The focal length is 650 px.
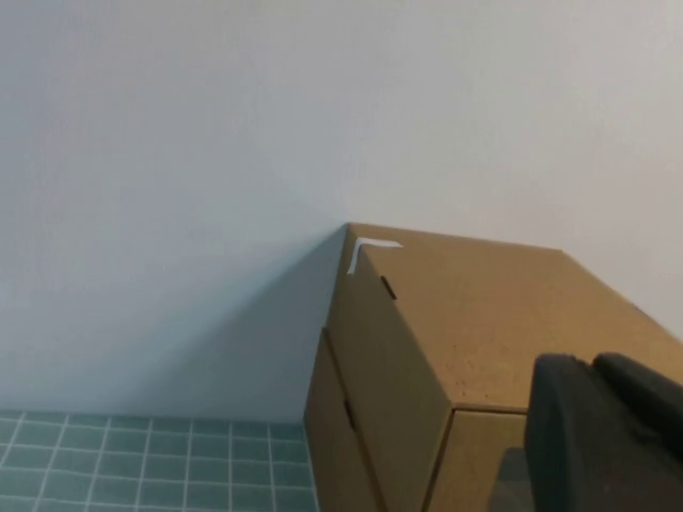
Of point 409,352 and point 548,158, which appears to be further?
point 548,158

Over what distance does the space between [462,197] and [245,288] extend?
0.267m

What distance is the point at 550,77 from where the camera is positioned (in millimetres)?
693

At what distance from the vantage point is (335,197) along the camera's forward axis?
70.9 centimetres

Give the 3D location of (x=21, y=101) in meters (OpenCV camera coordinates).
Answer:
(-0.303, -0.151, 0.617)

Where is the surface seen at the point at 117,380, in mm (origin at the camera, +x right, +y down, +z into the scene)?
(-263, 138, 762)

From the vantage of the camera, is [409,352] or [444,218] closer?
[409,352]

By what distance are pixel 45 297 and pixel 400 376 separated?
40.7cm

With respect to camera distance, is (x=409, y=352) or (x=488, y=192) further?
(x=488, y=192)

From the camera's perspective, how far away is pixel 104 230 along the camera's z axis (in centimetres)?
67.9

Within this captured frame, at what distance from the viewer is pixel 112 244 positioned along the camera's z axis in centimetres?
68.7

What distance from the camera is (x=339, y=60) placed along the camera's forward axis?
2.126ft

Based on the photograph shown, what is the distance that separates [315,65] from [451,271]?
24.8 cm

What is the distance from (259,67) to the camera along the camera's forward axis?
638mm

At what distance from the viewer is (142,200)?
26.48 inches

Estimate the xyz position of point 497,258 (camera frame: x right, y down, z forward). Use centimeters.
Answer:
(17.4, -0.4, 73.2)

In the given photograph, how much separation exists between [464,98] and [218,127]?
0.847 feet

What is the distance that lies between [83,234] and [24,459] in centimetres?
24.7

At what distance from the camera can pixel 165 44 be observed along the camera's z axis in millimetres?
616

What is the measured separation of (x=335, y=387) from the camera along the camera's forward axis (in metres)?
0.698

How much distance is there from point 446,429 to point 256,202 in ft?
1.139
